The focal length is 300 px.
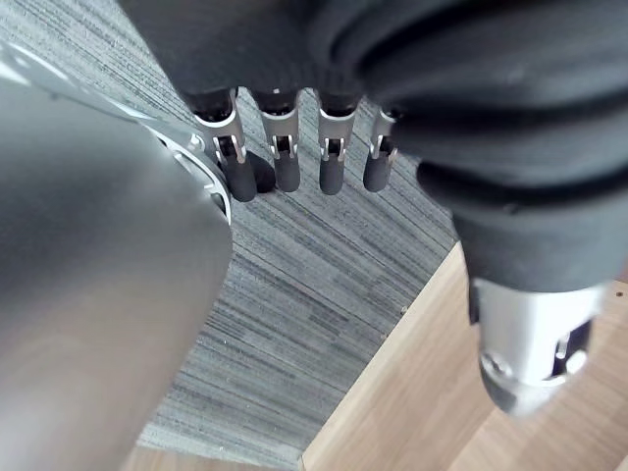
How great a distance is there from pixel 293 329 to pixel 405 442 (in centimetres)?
39.8

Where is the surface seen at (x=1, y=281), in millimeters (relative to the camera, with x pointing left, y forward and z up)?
(66, 61, -8)

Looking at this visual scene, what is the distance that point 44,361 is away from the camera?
0.204ft

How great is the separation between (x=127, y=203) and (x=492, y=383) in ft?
0.362

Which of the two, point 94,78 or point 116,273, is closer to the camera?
point 116,273

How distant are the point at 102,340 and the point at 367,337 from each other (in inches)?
27.58

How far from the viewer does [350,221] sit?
648 millimetres

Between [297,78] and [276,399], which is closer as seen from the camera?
[297,78]

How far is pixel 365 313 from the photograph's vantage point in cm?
70.8

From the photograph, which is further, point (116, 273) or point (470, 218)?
point (116, 273)

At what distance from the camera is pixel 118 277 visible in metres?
0.081

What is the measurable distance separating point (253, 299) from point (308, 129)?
1.202 feet

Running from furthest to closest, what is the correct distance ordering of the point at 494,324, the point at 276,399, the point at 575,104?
the point at 276,399, the point at 494,324, the point at 575,104

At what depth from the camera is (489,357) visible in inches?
2.60

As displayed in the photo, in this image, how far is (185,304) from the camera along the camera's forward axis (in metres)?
0.101

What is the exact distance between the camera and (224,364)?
648 millimetres

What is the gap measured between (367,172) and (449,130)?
0.117 metres

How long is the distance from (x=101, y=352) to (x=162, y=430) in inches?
29.26

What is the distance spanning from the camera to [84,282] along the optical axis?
7.4 centimetres

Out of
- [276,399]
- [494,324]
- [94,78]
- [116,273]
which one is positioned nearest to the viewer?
[494,324]

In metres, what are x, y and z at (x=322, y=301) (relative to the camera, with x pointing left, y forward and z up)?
(0.001, 0.673, -0.130)

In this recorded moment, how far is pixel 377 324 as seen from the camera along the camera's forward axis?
2.373ft

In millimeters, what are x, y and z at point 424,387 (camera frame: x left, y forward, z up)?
(-242, 712, -340)
